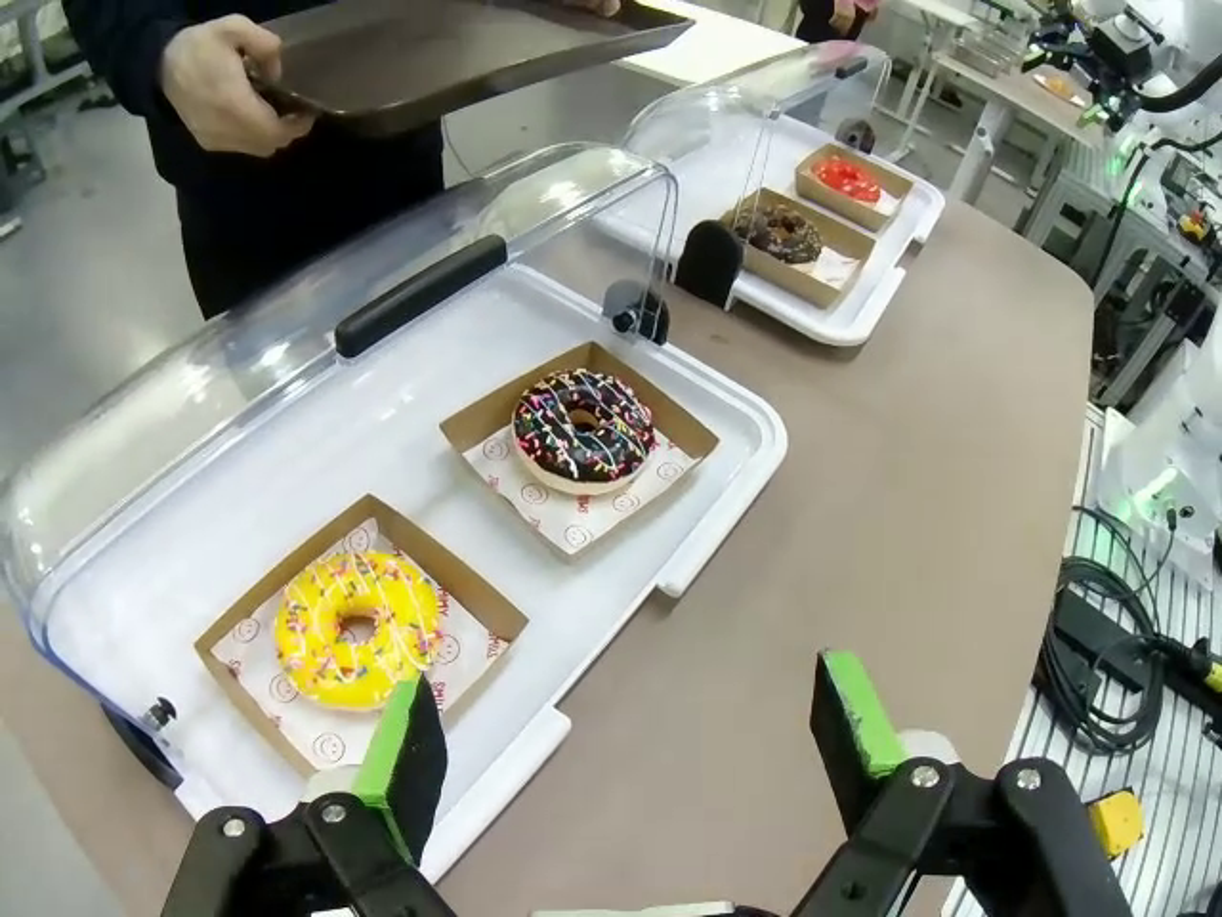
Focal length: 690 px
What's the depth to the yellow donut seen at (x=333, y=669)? Looks like 33.0 centimetres.
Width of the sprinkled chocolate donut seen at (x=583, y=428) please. roughly 8.9 centimetres
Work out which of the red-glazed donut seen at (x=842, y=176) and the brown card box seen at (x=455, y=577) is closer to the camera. the brown card box
